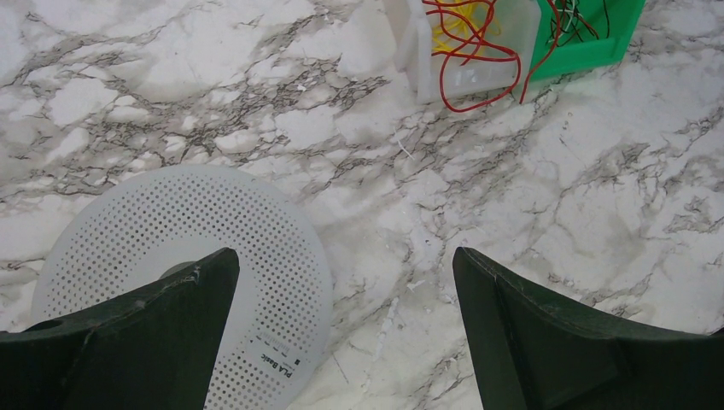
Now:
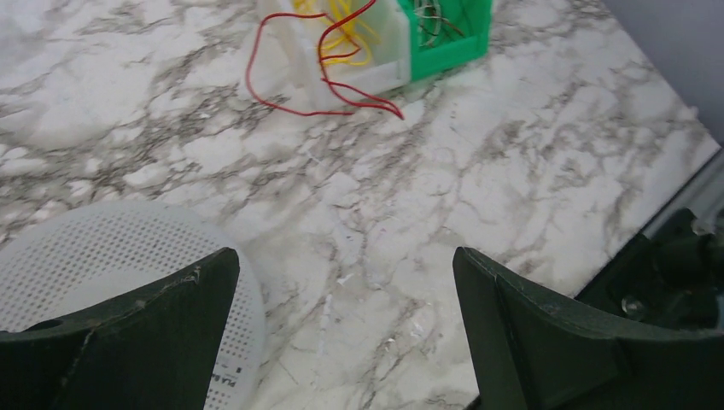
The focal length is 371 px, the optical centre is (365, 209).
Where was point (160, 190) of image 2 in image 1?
[247, 158]
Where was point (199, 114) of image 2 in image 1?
[296, 86]
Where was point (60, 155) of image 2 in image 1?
[162, 109]
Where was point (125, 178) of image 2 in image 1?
[215, 140]
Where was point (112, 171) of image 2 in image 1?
[205, 131]
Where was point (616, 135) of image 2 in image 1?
out of view
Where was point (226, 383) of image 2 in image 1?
[283, 373]
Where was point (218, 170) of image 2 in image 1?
[305, 146]
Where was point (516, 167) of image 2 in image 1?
[628, 197]
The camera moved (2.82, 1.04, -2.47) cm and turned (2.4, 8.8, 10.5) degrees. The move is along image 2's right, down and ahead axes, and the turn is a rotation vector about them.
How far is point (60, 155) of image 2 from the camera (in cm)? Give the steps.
Match in image 1: (162, 109)
Lens distortion: small
Without the rotation = (162, 109) rotated by (-2.4, -8.8, -10.5) degrees = (67, 163)
Disparity in y = 163 - 155 = 8 px, too small to triangulate
Depth ≈ 33.9 cm
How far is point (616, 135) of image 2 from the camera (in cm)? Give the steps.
Match in image 1: out of view, so can't triangulate
Depth ≈ 53.1 cm
